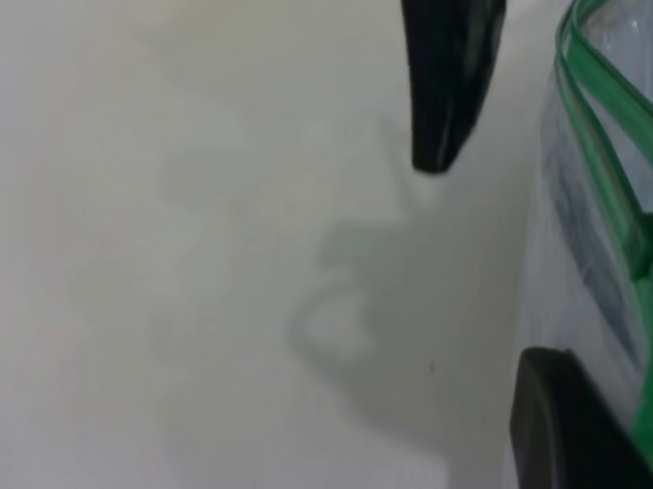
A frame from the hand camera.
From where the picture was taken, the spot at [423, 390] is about 280 millimetres away.
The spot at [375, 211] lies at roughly 321 millimetres from the camera.
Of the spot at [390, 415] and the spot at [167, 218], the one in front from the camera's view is the spot at [390, 415].
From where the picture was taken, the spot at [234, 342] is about 303 millimetres away.
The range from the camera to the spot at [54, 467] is 292 millimetres.
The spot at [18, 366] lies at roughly 315 millimetres from the camera.
